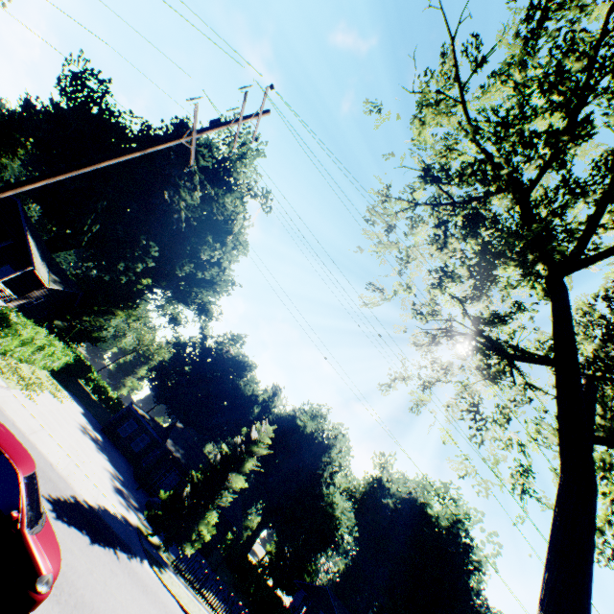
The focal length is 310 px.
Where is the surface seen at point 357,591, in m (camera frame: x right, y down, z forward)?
(10.55, 59.59, 64.31)

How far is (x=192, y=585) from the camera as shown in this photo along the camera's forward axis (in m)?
17.2

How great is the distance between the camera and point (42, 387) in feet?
71.1

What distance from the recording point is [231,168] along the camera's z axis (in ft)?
119

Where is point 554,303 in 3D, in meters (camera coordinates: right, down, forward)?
(6.28, -0.09, 7.80)

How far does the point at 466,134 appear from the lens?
417 inches

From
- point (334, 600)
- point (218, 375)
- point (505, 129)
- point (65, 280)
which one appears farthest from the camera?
point (218, 375)

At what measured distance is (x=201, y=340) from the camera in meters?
56.3

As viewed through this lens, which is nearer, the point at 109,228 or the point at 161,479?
the point at 161,479

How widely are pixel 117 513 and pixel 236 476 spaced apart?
21.7 feet

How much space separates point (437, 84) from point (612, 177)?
9.77 m

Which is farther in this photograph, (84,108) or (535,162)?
(84,108)

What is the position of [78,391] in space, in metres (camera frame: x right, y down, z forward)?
(-27.41, 10.17, 36.78)

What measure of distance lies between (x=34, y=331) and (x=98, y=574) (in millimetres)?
16022

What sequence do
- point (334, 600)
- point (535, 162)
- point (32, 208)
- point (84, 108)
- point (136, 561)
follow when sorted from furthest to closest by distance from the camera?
1. point (32, 208)
2. point (334, 600)
3. point (84, 108)
4. point (136, 561)
5. point (535, 162)

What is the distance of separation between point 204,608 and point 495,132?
2506 centimetres

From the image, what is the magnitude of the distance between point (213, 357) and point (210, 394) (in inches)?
319

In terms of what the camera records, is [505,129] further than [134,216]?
No

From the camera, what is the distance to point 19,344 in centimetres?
1898

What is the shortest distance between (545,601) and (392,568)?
2585 inches

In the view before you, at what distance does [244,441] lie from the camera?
2070cm

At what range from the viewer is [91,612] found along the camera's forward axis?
8070 mm

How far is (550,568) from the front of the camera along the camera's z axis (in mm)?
4730
